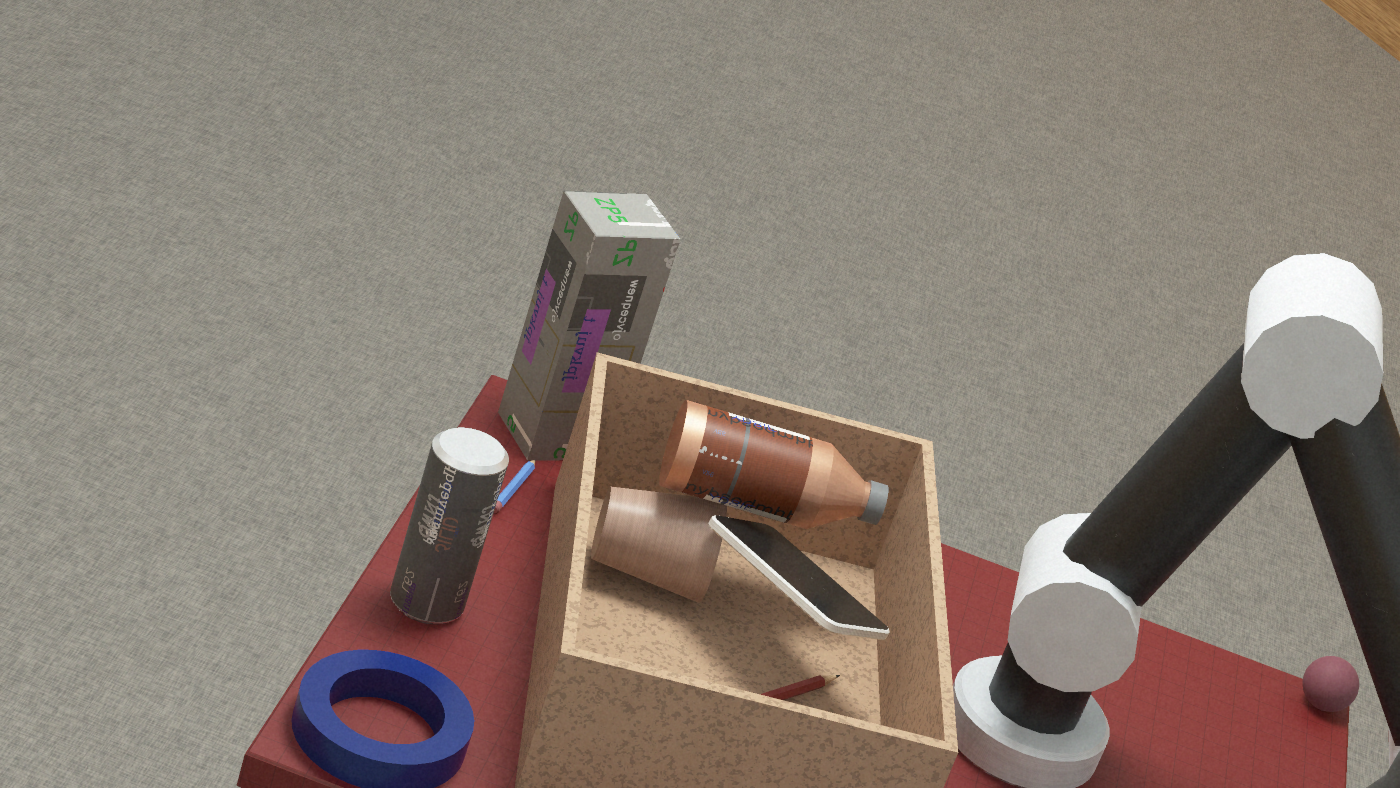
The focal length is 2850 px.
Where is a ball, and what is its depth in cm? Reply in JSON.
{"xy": [1330, 683], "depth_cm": 217.1}
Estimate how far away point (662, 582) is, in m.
2.043
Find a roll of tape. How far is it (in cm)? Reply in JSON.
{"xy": [369, 754], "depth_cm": 178.7}
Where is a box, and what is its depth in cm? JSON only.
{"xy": [585, 311], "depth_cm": 211.2}
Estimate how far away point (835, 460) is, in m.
2.030
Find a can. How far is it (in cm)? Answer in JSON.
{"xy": [449, 525], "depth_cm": 191.6}
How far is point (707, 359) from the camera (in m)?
4.002
